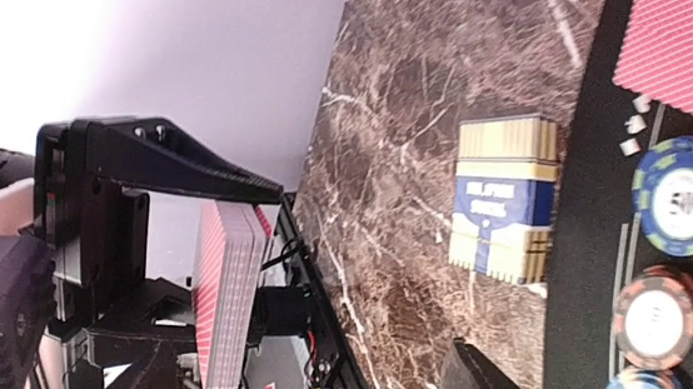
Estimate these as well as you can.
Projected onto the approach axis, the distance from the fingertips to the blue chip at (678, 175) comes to 4.5 cm.
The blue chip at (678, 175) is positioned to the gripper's right.
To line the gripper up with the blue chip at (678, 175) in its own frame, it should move 14.1 cm right and 2.6 cm up.
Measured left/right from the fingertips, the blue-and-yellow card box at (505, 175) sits 10.7 cm right.
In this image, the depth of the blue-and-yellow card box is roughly 21.8 cm.
